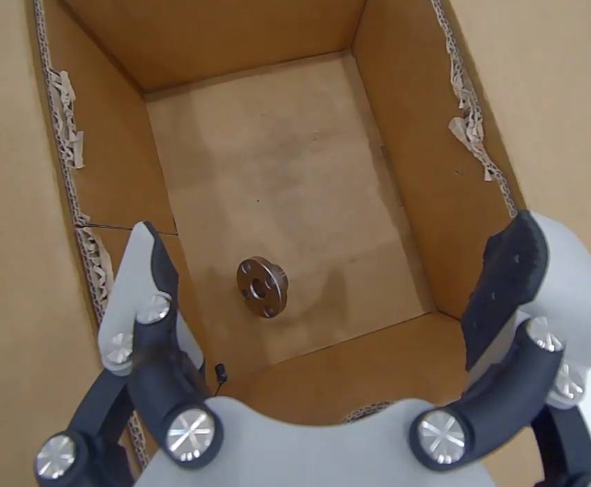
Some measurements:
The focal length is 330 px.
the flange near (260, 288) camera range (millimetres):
307
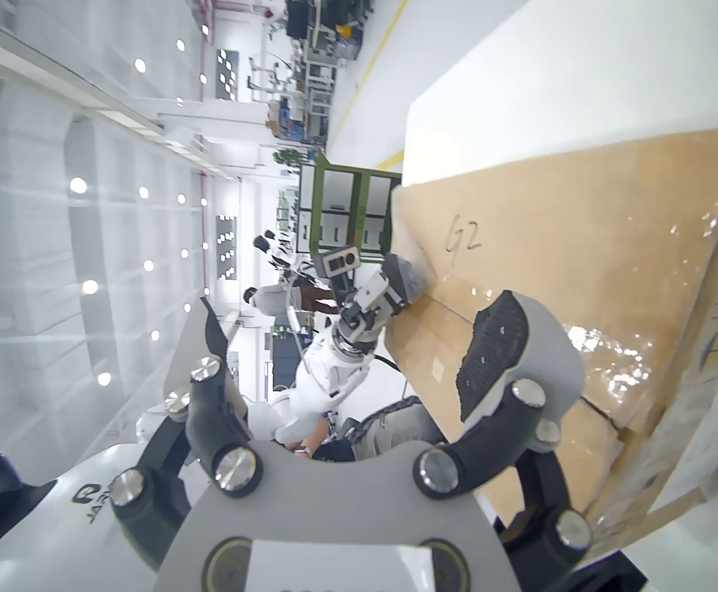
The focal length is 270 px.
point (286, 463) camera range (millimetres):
62
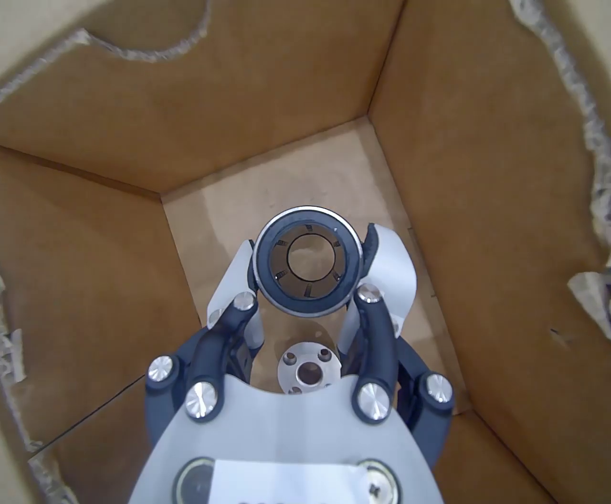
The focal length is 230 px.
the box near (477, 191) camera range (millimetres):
105
